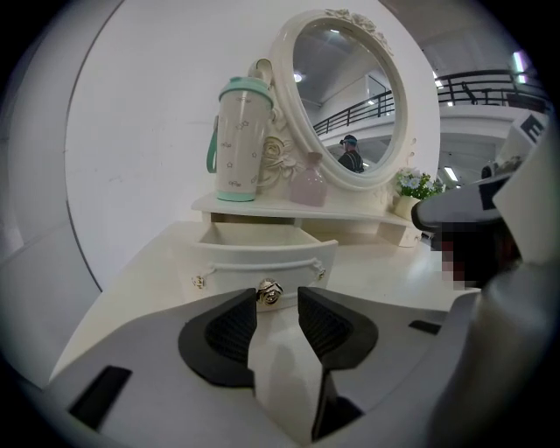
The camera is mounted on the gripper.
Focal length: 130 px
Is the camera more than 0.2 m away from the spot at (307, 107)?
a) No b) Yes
b

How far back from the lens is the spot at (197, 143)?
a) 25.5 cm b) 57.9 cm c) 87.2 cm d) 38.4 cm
a

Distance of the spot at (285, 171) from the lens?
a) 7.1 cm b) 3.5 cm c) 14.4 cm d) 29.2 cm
d

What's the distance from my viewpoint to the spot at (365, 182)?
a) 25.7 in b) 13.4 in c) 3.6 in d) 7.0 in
b

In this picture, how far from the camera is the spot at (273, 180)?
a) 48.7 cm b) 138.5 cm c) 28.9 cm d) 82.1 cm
c

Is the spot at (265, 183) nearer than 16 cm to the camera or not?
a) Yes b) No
b

